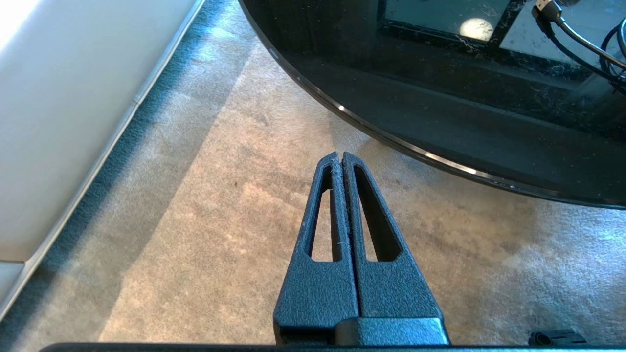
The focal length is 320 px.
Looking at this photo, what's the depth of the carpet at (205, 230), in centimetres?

Roughly 73.6 centimetres.

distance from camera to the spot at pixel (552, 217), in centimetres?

Estimated at 66.8 centimetres.

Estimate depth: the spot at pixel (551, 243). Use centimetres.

Around 65.0 centimetres.

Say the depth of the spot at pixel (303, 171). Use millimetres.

Close to 756 millimetres.

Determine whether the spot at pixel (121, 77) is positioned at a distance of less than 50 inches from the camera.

yes

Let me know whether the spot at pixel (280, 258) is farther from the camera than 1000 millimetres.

no

